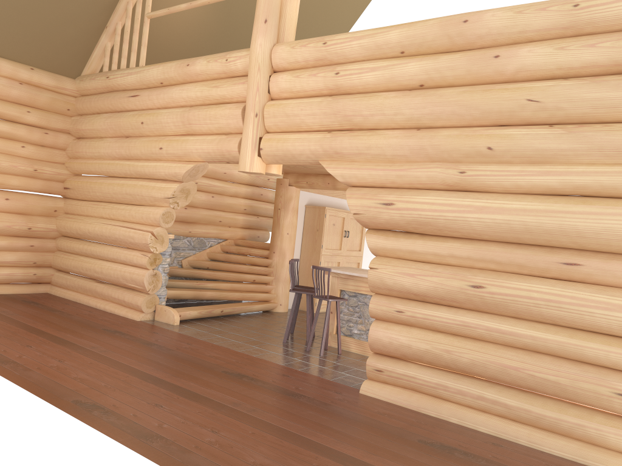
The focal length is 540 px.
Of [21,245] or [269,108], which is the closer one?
[269,108]

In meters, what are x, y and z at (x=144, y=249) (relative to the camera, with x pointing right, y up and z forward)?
(-2.87, -0.28, 9.27)

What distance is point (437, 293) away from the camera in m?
5.94

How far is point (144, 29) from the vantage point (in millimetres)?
9925

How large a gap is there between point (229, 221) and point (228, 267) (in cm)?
117

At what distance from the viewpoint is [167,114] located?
9027mm

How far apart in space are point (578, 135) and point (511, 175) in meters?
0.72

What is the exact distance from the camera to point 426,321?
602cm

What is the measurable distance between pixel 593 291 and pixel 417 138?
97.2 inches

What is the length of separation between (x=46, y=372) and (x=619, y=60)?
664 cm

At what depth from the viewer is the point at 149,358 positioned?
6.86 meters

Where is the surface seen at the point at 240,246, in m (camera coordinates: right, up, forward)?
(-1.63, -0.30, 12.48)

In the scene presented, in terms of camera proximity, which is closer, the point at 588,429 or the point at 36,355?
the point at 588,429

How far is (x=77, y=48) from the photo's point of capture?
34.7 feet

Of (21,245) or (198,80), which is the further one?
(21,245)

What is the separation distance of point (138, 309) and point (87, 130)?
385cm

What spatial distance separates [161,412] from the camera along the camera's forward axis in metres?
5.05

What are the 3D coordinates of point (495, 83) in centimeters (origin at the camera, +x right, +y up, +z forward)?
(203, 165, 593)

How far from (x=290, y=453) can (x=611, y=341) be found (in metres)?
3.09

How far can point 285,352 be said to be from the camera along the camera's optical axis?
26.2ft

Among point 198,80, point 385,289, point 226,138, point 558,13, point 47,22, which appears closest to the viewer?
point 558,13

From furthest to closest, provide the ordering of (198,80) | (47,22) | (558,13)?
(47,22) > (198,80) > (558,13)

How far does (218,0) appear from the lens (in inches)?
346
